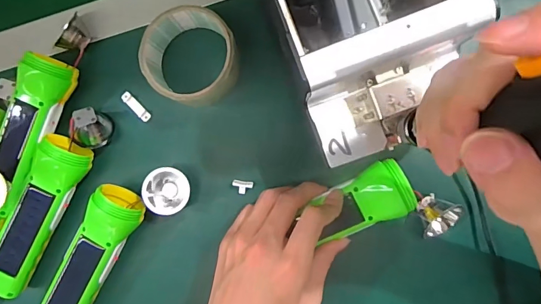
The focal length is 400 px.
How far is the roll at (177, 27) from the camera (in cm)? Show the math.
Endpoints: (138, 56), (238, 56)
Actual size ≈ 9.6 cm
Size in pixels = 238 − 138 = 100 px
Depth = focal length × actual size ÷ size in pixels = 400 × 9.6 ÷ 100 = 38.4 cm
